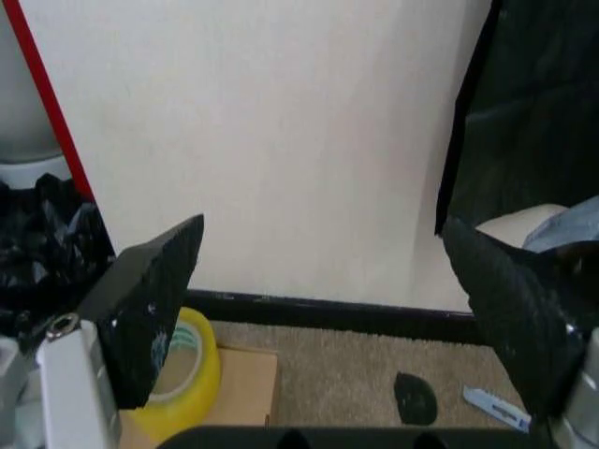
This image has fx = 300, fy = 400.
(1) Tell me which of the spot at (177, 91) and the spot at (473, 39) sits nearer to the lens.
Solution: the spot at (473, 39)
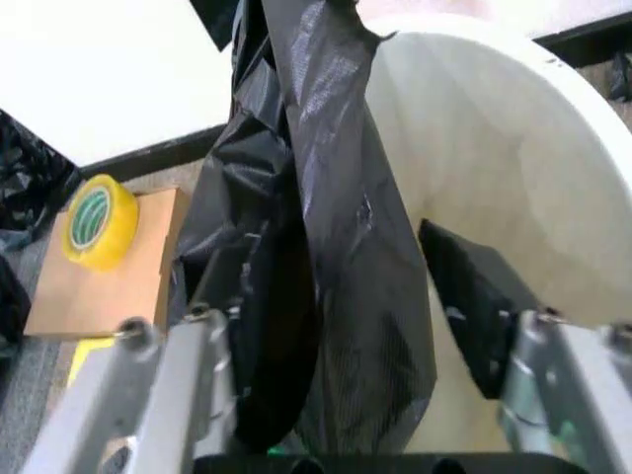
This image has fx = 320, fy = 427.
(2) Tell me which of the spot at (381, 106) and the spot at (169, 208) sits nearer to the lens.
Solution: the spot at (381, 106)
